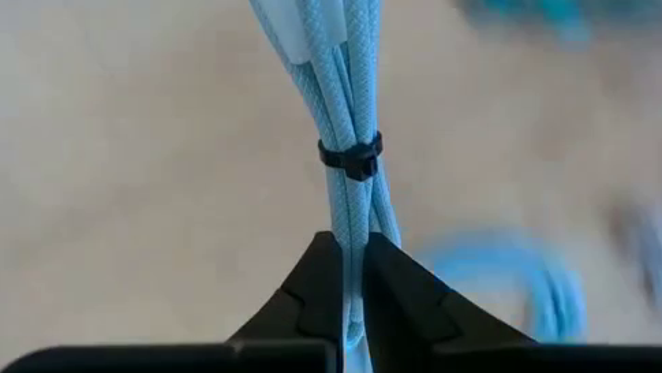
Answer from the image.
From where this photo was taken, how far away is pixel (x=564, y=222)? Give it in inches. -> 11.0 inches
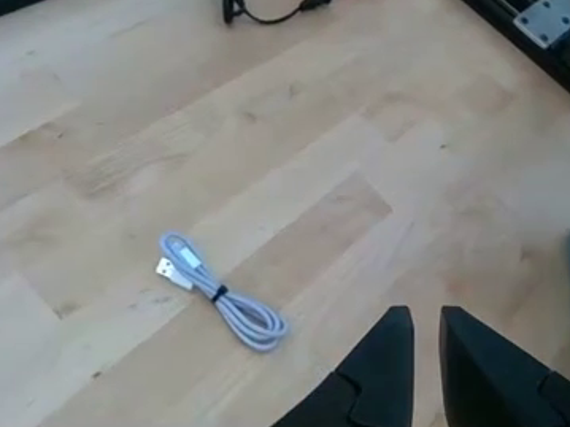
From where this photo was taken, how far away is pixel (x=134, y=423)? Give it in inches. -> 13.6 inches
